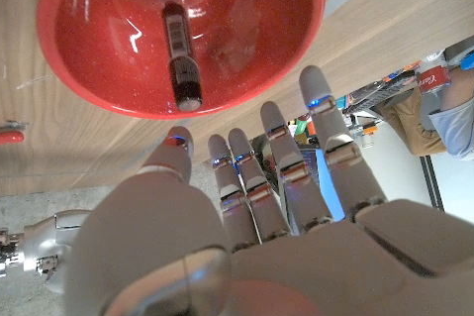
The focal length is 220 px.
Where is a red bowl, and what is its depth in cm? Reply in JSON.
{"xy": [253, 30], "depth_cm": 17.5}
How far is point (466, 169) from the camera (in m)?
1.328
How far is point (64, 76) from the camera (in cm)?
12.8
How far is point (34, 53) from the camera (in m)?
0.176
